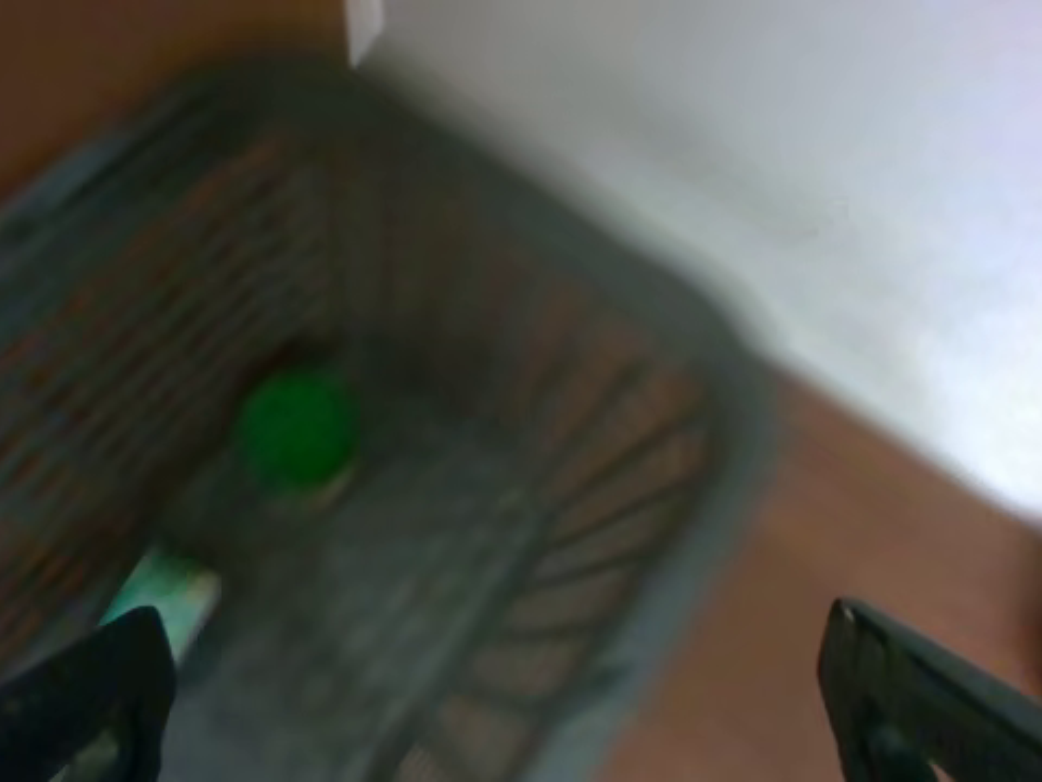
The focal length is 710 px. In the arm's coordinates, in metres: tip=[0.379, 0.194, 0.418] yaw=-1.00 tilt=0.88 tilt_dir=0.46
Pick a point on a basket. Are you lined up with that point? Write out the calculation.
Basket: pixel (448, 620)
Where the gripper would land if lowered straight down: (412, 691)
Offset right in the picture ≈ 0.021 m
Offset up in the picture ≈ 0.044 m
Picture right, in the arm's axes = (cos(yaw), sin(yaw)) = (cos(-1.00), sin(-1.00)) = (0.540, -0.841)
Picture up, in the arm's axes = (-sin(yaw), cos(yaw)) = (0.841, 0.540)
Move = offset right × picture right + offset up × picture up = 0.021 × (0.540, -0.841) + 0.044 × (0.841, 0.540) = (0.048, 0.006) m
New position = tip + move = (0.379, 0.194) + (0.048, 0.006) = (0.427, 0.200) m
Distance to move = √(0.048² + 0.006²) = 0.048 m
Lined up (within 0.02 m)? 0.048 ≥ 0.02, so no
